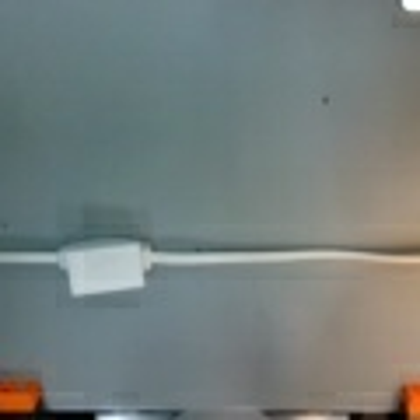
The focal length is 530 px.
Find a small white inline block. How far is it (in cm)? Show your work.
Position in the image: (103, 267)
Endpoints: (68, 270), (148, 261)
Apparent span = √((148 - 68)² + (270 - 261)²) = 81 px
Physical span ≈ 4.8 cm
Distance = focal length · physical span / apparent span = 530 · 4.8 / 81 = 31.4 cm
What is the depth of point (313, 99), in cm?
31.3
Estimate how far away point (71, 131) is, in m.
0.319
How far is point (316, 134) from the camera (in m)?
0.320
